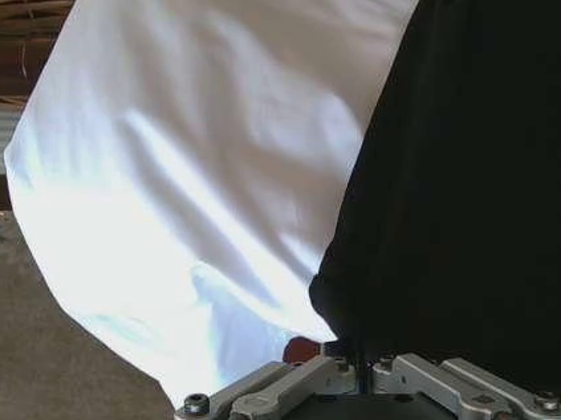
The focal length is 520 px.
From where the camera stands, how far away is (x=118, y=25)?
30.2cm

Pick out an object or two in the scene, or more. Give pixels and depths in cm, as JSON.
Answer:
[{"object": "white duvet", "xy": [204, 130], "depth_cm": 27.6}]

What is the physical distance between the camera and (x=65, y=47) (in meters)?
0.304

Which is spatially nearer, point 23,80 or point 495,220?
point 495,220

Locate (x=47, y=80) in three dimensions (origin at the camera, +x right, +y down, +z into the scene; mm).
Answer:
(-126, -70, 297)

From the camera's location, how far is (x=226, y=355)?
0.943 ft

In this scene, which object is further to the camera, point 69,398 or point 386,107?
point 69,398

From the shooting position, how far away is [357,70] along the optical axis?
31.1 centimetres

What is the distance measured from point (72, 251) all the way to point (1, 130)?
1.295 feet

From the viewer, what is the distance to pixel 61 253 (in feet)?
0.929

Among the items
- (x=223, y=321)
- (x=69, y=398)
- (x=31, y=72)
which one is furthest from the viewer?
(x=69, y=398)

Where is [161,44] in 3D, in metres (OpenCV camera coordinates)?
(-0.065, -0.090, 0.295)

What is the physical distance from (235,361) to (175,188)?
10.1 centimetres

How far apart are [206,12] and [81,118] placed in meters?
0.094

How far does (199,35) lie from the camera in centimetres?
29.9

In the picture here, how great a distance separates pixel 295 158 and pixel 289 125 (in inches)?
0.76

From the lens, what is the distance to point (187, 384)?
0.304 metres

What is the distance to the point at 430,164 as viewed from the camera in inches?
10.82
